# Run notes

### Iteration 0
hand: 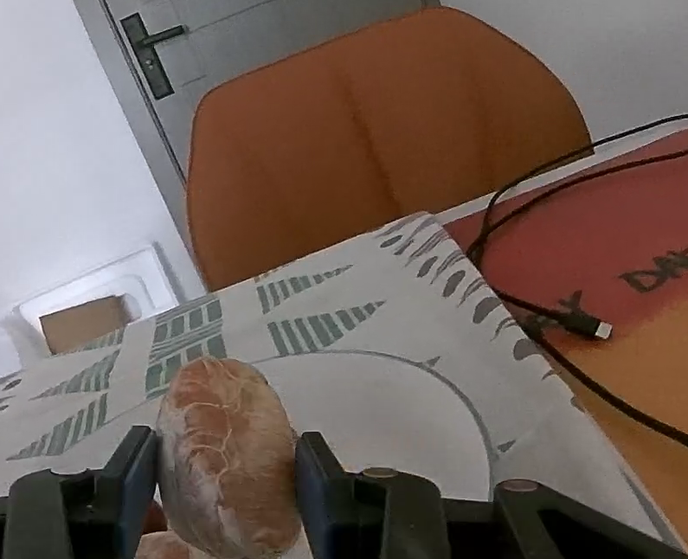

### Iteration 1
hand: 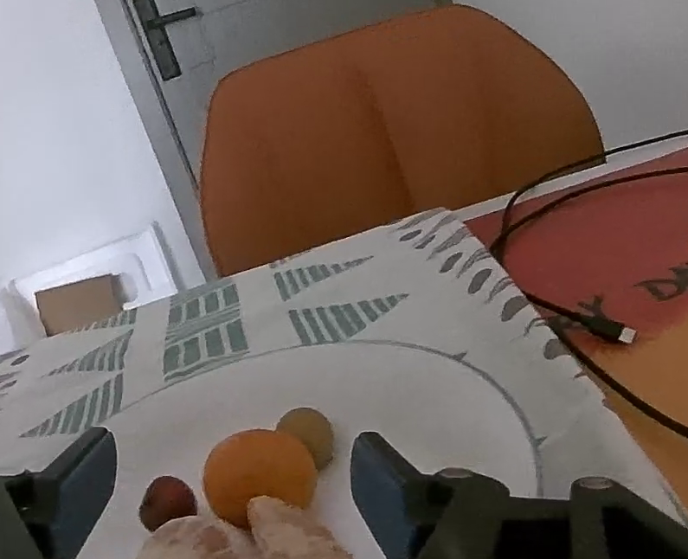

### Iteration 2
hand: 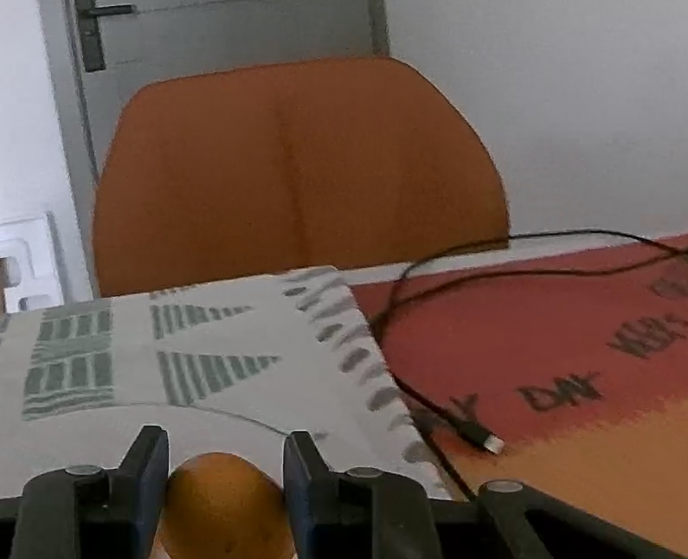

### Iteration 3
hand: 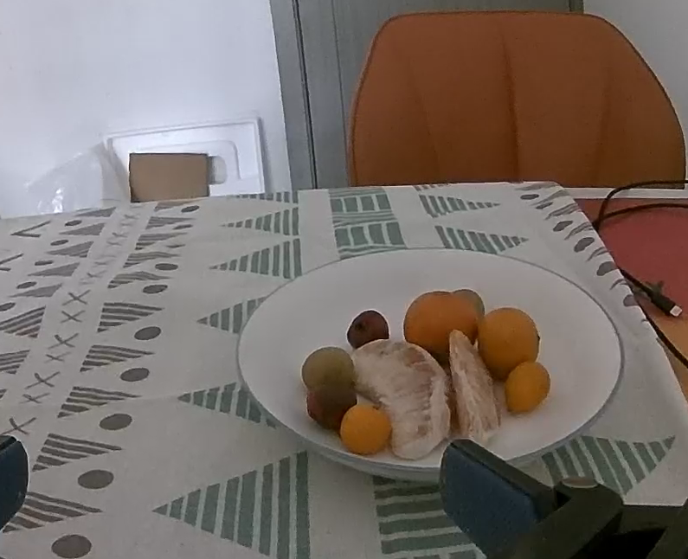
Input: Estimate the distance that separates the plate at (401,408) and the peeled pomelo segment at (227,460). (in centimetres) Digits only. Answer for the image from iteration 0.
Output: 13.4
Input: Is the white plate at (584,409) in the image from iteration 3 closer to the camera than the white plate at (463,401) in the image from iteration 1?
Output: no
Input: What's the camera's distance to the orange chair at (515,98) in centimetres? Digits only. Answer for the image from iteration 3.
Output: 89.0
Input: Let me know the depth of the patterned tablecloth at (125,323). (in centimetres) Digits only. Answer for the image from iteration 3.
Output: 44.8
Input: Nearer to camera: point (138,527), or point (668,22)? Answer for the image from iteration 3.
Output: point (138,527)
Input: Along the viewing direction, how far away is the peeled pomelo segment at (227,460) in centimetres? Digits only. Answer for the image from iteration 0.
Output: 11.6
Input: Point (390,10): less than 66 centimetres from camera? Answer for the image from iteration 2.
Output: no
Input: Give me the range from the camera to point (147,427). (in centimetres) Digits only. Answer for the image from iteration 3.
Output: 34.5
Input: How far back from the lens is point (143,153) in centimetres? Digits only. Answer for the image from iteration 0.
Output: 164.9
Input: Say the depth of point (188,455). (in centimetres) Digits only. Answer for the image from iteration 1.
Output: 27.9
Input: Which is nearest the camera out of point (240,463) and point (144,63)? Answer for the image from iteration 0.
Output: point (240,463)
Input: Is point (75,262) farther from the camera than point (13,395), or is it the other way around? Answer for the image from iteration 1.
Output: point (75,262)
